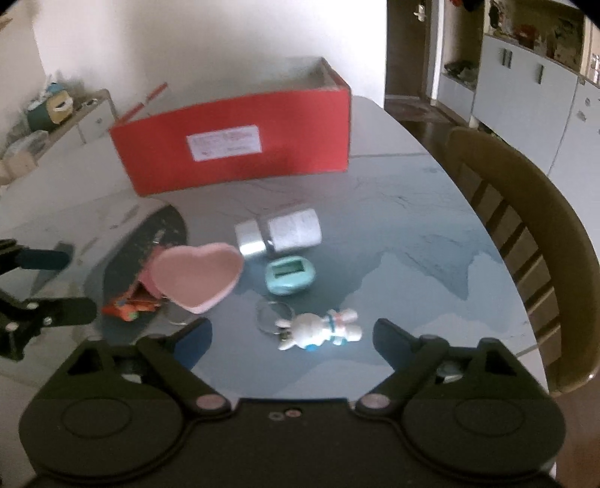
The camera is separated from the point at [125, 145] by 26.0cm.
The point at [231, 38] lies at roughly 84.2cm from the camera.
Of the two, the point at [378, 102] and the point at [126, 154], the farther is the point at [378, 102].
